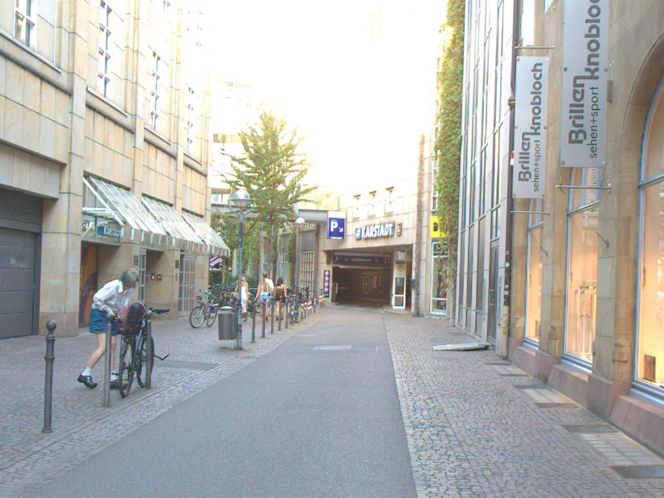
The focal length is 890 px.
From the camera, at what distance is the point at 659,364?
982 cm

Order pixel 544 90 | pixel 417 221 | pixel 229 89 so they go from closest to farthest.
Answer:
1. pixel 544 90
2. pixel 417 221
3. pixel 229 89

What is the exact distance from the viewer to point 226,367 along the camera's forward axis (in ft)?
53.8

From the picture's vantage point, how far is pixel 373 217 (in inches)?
1867

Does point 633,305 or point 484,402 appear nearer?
point 633,305

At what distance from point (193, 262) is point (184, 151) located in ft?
17.6

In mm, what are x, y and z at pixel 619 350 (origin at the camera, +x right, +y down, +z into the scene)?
(3160, 1070, 9931)

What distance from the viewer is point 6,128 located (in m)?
17.2

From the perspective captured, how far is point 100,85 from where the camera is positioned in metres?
23.5

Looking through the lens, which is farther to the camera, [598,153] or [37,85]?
[37,85]

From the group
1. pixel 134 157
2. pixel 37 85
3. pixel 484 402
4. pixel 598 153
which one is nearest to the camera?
pixel 598 153

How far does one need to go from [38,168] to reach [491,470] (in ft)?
48.3

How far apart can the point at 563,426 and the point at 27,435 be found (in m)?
5.54

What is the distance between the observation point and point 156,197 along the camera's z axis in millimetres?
28597

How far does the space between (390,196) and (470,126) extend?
1801 cm

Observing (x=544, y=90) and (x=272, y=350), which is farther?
(x=272, y=350)

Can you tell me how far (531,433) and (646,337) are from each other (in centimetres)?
181

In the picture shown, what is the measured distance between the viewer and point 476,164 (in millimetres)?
26243

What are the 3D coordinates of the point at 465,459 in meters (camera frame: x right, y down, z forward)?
(1.15, 1.74, 7.71)

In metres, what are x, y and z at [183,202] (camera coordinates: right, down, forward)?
(-5.40, -1.62, 32.17)

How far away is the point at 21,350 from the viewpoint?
17.2 meters

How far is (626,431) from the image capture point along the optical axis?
9.18m

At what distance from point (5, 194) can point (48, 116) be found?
1960 mm
